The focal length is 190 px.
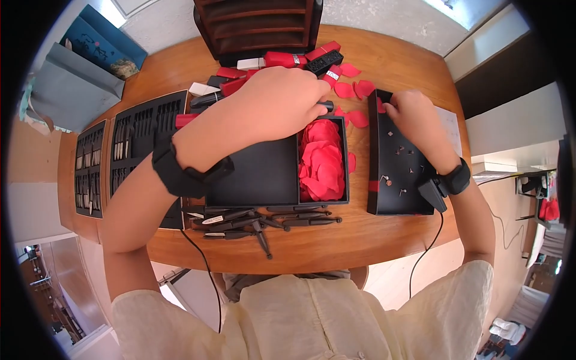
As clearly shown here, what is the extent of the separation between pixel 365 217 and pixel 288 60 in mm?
285

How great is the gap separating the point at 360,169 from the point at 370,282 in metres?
1.071

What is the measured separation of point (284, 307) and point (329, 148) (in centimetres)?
25.1

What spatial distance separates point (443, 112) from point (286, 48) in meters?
0.349

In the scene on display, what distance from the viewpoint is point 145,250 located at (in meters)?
0.181

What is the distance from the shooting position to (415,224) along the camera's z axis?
280 mm

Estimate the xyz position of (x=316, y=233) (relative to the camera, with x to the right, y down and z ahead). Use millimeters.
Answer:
(42, 82, 277)

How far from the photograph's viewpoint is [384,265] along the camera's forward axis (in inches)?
37.95

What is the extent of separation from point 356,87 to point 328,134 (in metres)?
0.123

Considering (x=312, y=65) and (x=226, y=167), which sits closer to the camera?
(x=226, y=167)

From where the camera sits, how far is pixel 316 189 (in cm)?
24.3

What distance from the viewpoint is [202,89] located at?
26.6 centimetres

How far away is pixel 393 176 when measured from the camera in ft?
0.913

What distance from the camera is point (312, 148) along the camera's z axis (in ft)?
0.804

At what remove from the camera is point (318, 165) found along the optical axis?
0.823 feet

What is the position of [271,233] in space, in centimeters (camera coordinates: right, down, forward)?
(-2.8, 8.2, 28.1)

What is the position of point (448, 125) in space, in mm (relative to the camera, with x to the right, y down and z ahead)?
(343, -119, 272)

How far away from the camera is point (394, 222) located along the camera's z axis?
279 millimetres

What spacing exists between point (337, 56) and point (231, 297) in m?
0.590
